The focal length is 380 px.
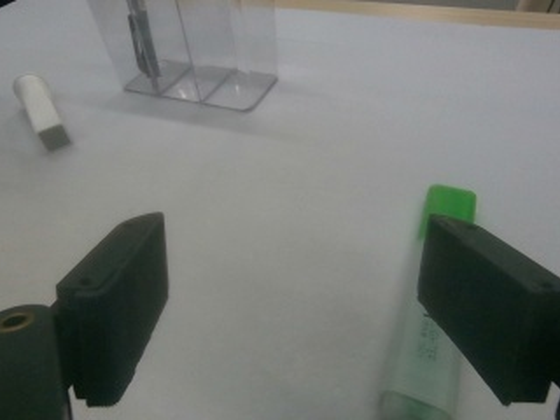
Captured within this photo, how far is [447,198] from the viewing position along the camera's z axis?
0.196 metres

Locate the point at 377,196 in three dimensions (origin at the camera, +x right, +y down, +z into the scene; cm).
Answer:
(5.5, -0.7, 21.9)

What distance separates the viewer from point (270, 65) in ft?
0.960

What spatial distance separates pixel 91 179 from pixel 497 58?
0.326m

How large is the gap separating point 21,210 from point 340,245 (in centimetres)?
19.6

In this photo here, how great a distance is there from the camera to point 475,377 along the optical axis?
15.1 centimetres

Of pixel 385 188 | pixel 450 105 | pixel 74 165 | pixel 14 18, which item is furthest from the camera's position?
pixel 14 18

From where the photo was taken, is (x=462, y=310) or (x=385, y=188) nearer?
(x=462, y=310)

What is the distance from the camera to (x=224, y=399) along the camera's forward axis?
14.9cm

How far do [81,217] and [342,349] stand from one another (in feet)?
0.545

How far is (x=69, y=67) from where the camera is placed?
36.0cm

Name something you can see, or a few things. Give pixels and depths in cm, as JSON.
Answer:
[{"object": "green marker", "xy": [426, 359], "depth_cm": 13.9}]

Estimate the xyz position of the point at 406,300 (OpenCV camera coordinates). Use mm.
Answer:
(57, 41, 175)

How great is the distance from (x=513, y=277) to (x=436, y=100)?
0.788 feet

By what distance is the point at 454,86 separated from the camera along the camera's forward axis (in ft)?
0.963

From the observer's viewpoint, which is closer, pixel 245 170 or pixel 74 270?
pixel 74 270

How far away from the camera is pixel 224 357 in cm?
16.1

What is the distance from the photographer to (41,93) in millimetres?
284
